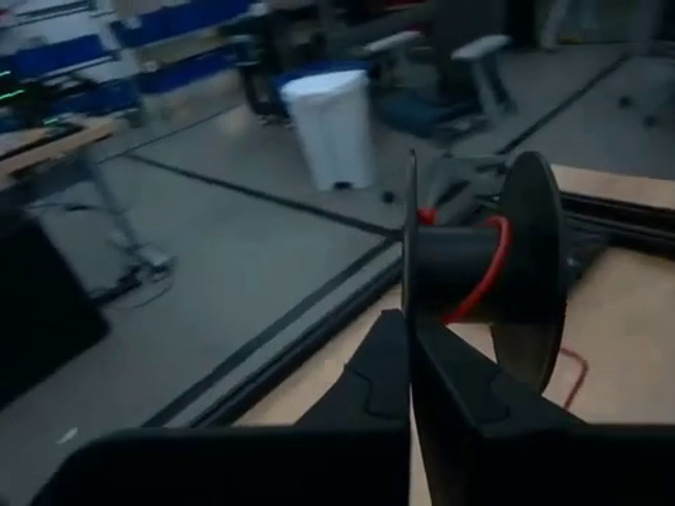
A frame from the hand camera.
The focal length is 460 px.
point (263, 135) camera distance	4.0 meters.
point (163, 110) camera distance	4.7 meters.
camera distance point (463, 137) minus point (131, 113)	-2.6 meters.
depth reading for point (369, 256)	2.1 meters.
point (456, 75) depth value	2.0 meters.
